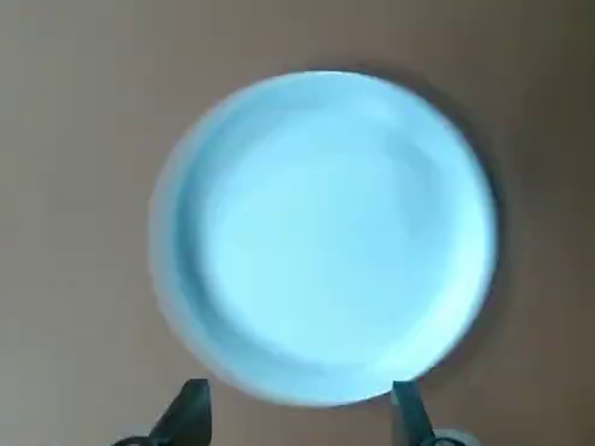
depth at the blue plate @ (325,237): 27.3 centimetres
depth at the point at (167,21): 27.0 centimetres
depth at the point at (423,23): 27.1 centimetres
